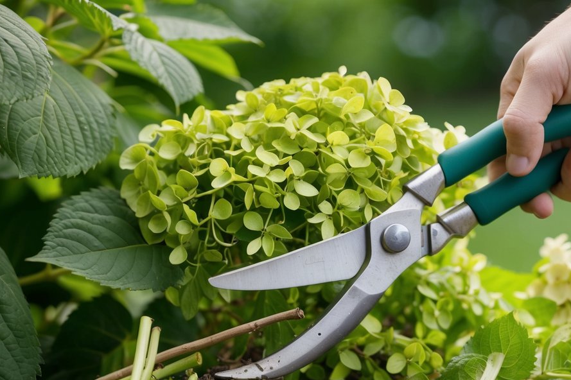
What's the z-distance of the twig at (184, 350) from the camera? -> 46.8 cm.
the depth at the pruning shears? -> 48.9 cm.
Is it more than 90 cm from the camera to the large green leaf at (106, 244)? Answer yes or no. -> No.
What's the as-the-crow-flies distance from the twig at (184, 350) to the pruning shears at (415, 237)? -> 11.4 cm.
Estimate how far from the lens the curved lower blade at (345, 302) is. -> 47.1 cm.
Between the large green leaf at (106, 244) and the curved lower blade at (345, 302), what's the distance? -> 11.2 cm.
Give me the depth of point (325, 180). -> 49.8 cm.
